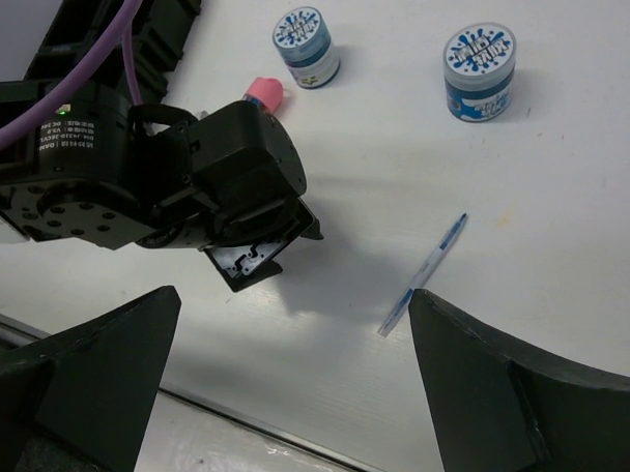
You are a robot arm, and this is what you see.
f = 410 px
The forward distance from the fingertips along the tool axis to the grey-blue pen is 15.9 centimetres.
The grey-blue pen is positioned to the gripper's right.
